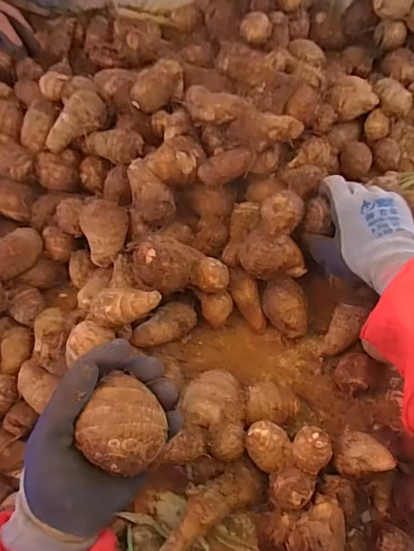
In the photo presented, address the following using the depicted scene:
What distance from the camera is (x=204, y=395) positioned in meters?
0.420

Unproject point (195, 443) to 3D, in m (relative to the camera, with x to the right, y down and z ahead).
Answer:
(-0.008, 0.152, 0.403)

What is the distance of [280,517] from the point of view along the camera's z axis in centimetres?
37.4

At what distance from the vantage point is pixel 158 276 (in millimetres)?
487

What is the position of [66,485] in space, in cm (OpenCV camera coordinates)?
(-9.8, 15.1, 32.5)

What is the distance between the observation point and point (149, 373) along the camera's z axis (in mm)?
356

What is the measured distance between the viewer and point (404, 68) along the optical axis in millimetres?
650

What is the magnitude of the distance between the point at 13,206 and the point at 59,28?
346mm

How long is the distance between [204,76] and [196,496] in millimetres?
506

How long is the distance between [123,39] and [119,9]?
122 millimetres

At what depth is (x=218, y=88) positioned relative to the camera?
63.6cm

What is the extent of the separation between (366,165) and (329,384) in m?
0.278

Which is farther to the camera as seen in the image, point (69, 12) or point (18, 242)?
point (69, 12)

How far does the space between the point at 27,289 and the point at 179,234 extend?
0.601ft

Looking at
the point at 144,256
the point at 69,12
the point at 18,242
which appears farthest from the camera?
the point at 69,12

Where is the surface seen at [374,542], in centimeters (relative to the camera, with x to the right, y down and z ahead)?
(14.3, 22.7, 35.5)

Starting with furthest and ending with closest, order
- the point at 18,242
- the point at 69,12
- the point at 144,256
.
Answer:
1. the point at 69,12
2. the point at 18,242
3. the point at 144,256

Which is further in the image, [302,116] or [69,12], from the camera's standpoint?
[69,12]

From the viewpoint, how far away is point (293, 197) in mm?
489

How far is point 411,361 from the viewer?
363 millimetres

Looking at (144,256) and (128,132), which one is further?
(128,132)

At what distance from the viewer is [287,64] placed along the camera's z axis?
636 millimetres

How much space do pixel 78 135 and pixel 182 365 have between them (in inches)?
11.92
